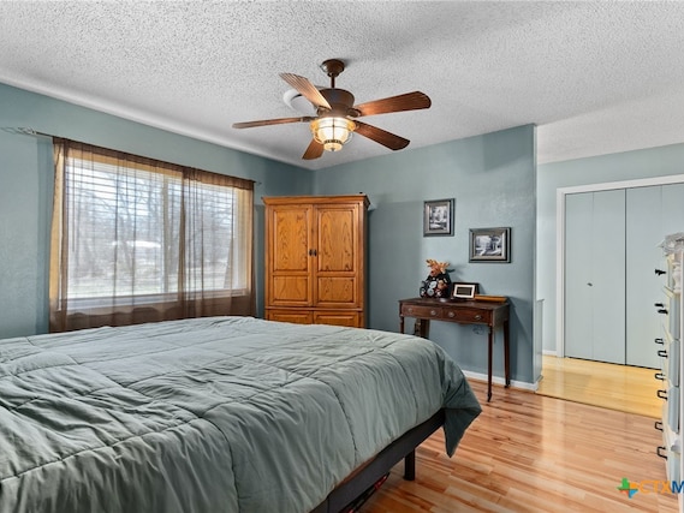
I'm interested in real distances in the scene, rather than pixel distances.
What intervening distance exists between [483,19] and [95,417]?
7.73 feet

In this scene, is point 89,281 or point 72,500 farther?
point 89,281

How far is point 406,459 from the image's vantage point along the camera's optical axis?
6.81 ft

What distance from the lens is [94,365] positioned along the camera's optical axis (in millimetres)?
1491

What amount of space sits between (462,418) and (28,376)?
1.96 meters

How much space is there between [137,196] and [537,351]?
3.90m

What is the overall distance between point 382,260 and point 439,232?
76cm

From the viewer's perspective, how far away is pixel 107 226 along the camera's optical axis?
3.10 meters

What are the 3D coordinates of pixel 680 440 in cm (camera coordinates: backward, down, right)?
(-167, 78, 144)

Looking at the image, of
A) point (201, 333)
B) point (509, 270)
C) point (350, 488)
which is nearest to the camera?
point (350, 488)

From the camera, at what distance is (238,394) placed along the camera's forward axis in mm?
1199

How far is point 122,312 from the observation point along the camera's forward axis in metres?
3.18

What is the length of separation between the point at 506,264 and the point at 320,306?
1899 millimetres

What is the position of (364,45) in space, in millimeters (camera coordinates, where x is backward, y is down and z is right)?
(-2214, -1208, 130)

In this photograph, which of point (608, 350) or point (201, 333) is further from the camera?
point (608, 350)

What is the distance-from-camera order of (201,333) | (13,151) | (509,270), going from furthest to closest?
(509,270) → (13,151) → (201,333)

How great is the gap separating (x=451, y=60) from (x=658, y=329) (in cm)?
383

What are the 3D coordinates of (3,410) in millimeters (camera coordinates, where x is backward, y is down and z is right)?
(-1035, 418, -920)

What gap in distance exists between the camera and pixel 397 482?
80.5 inches

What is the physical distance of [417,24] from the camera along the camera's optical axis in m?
2.03

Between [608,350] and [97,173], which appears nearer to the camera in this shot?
[97,173]

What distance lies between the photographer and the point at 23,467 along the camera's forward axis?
761 millimetres

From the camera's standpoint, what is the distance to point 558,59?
7.84ft
